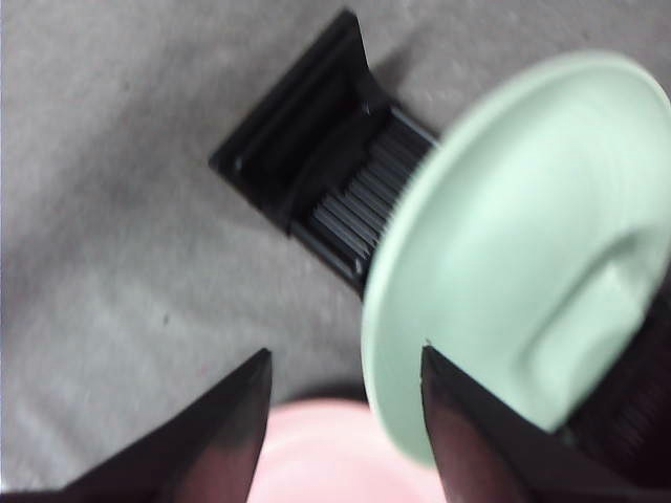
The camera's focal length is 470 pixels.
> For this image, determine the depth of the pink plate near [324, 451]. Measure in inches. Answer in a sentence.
Seen from the camera, the pink plate near [324, 451] lies at a depth of 11.3 inches.
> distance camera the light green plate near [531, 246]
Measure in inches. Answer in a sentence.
In camera coordinates, the light green plate near [531, 246] has a depth of 9.4 inches.
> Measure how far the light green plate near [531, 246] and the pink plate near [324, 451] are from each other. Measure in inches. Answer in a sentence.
In the real scene, the light green plate near [531, 246] and the pink plate near [324, 451] are separated by 6.7 inches, point to point.
